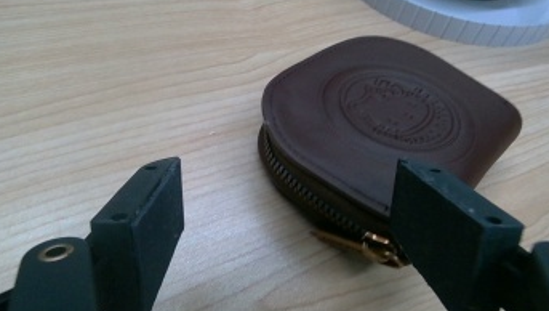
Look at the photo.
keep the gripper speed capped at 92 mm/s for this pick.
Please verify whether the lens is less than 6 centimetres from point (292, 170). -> nope
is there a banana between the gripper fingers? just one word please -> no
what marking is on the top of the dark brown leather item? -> an embossed round emblem
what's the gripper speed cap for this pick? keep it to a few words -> 92 mm/s
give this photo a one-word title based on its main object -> pouch
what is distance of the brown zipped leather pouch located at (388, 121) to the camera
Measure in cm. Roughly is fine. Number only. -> 14
